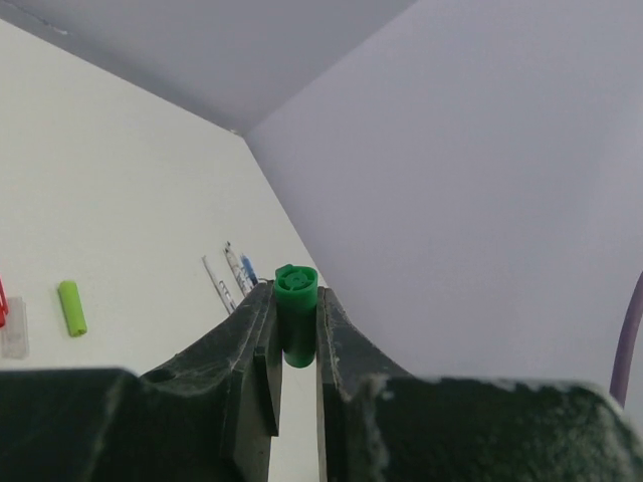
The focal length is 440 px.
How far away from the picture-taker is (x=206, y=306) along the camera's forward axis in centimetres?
47.2

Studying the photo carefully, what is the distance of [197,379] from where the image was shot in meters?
0.069

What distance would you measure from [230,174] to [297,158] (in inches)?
8.30

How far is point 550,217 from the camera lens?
0.766 metres

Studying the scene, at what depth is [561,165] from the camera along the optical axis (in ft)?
2.511

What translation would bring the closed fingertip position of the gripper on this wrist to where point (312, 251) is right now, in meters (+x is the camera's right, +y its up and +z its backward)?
(-0.010, -0.004, -0.745)

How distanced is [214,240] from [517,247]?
1.749 ft

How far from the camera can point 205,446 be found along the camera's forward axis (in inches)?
2.11

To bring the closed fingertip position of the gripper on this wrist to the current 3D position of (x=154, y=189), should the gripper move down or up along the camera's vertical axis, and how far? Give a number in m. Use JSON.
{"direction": "up", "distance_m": 0.080}

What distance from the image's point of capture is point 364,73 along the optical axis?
889 millimetres

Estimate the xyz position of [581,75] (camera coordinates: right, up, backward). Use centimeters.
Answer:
(45.1, 28.7, -76.2)

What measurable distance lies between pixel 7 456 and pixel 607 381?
88.1 centimetres

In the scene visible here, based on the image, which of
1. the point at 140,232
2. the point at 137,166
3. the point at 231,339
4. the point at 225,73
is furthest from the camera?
the point at 225,73

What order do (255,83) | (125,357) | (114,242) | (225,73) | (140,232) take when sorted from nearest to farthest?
1. (125,357)
2. (114,242)
3. (140,232)
4. (225,73)
5. (255,83)

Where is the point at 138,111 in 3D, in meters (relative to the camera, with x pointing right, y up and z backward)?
(-0.251, 0.176, -0.589)

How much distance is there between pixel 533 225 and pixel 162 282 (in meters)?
0.639

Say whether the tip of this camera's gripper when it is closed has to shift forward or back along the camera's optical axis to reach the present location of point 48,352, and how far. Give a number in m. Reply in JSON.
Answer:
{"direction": "forward", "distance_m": 0.139}

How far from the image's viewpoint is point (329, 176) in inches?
35.26

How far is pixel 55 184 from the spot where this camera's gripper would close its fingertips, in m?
0.334

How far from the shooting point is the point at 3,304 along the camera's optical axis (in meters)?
0.270

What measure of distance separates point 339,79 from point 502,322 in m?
0.574

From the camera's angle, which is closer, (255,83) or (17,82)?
(17,82)

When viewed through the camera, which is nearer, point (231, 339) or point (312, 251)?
point (231, 339)

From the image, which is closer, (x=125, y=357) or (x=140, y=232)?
(x=125, y=357)

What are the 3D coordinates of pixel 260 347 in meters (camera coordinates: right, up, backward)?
(-0.013, -0.023, -0.092)

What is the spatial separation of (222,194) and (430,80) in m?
0.467

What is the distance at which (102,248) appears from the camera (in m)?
0.388
